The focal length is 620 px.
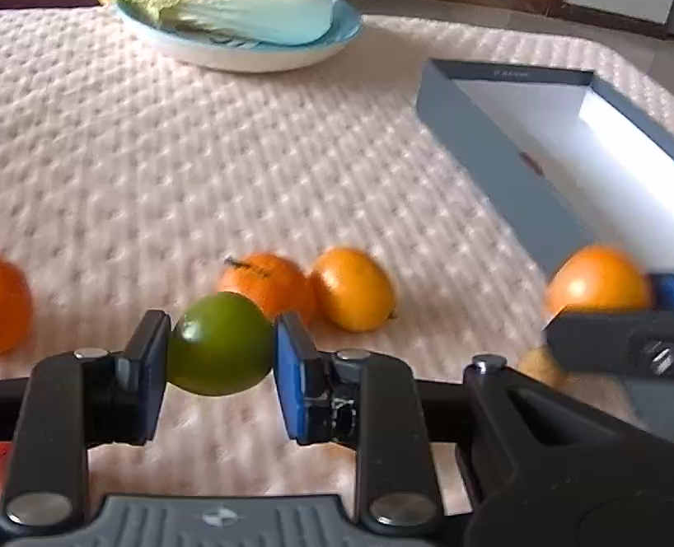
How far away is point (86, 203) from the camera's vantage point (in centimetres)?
29.1

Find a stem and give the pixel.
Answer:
[236,263]

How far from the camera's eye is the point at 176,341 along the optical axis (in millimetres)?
145

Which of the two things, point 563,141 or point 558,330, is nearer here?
point 558,330

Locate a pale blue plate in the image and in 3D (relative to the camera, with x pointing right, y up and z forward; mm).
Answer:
(250,54), at (-57, 150, 401)

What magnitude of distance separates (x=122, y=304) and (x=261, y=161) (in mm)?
138

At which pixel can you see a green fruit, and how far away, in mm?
(220,352), 144 mm

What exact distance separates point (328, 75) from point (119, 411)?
0.394 meters

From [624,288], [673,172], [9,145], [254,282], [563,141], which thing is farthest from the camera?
[563,141]

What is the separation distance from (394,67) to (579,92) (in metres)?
0.163

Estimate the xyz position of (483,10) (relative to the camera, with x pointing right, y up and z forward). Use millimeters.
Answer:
(676, 1111, 2464)

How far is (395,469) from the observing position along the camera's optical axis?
7.4cm

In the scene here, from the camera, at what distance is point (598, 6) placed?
2.608 m

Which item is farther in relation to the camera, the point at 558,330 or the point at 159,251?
the point at 159,251

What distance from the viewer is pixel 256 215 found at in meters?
0.313

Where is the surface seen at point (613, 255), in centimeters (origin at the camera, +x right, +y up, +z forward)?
(8.3, 0.3, 17.1)

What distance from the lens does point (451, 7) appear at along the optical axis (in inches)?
94.70

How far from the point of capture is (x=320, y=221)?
31.9cm

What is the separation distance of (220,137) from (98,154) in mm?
76

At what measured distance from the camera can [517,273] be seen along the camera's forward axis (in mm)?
319
